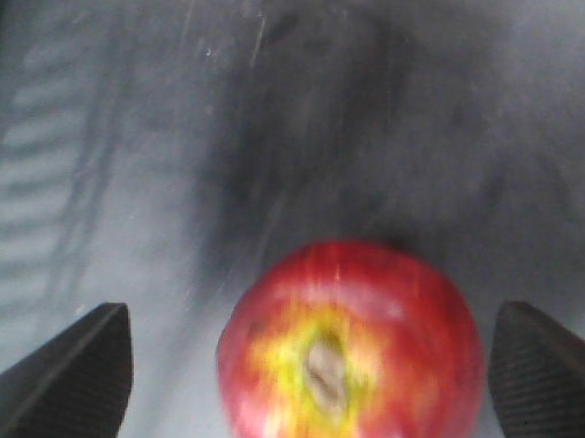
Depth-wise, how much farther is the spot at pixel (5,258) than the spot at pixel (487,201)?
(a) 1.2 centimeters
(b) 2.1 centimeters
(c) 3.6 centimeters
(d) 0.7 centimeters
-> c
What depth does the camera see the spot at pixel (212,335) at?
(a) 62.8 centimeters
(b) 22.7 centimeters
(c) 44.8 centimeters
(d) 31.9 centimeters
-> b
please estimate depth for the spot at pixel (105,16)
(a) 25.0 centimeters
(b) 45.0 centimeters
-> a
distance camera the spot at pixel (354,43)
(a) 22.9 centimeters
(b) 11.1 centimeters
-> a
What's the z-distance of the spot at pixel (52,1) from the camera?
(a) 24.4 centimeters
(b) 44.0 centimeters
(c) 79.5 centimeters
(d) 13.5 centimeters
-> a
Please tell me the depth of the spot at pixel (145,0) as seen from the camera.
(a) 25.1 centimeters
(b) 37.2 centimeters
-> a
